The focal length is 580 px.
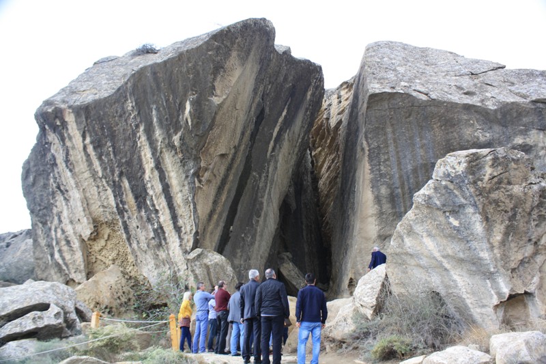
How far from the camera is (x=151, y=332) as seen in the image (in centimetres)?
1008

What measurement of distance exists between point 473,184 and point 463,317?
1917 millimetres

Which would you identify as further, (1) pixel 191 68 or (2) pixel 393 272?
(1) pixel 191 68

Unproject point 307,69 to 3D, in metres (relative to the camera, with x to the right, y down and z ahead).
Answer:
(0.96, -3.14, 16.17)

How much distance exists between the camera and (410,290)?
879cm

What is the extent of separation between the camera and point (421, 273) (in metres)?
8.81

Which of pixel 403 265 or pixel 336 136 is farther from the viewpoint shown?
pixel 336 136

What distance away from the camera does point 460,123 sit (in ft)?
42.4

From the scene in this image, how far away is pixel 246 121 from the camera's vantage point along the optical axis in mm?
13859

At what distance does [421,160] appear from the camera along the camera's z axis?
518 inches

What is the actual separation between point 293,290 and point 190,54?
7.17 meters

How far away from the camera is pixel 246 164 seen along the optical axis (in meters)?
14.1

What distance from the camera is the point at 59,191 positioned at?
13.3m

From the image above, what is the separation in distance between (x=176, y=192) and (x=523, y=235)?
6808mm

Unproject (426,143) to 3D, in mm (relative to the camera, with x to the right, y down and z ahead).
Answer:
(3472, -866, 13148)

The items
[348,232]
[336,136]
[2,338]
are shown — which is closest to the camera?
[2,338]

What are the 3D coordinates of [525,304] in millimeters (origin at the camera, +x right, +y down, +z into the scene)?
(3490, 1686, 8008)

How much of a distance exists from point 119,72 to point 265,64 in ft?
11.4

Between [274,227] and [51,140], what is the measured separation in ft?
19.5

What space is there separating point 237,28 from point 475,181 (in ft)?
21.6

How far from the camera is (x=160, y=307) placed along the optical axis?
41.5 ft

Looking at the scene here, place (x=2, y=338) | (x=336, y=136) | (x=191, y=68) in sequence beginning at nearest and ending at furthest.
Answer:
(x=2, y=338) → (x=191, y=68) → (x=336, y=136)

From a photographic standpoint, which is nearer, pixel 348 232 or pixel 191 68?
pixel 191 68
